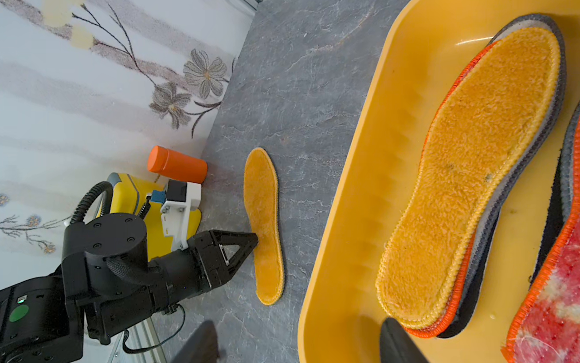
Estimate the distance that separates the spot at pixel (374,211) and the spot at pixel (393,129). Report lengths in cm. A rough figure will do.
Answer: 8
From the camera's viewpoint, is the spot at pixel (495,126) closer in than the spot at pixel (374,211)?
Answer: Yes
From the camera's viewpoint, is the spot at pixel (229,9) closer in than the spot at pixel (383,289)?
Answer: No
Looking at this photo, what's the depth of the spot at pixel (295,195)? Report lengths in cm. A rough figure will do.
Answer: 43
depth from camera for the spot at pixel (393,129)
Report lengths in cm. A rough figure will do.
Answer: 30
Let me know the depth of the spot at pixel (391,130). Report lengths in cm. A rough figure will do.
Answer: 30
Estimate the real-world distance between the spot at pixel (391,130) and the spot at pixel (295,195). Report lengths in cm. A rough figure will do.
Answer: 18
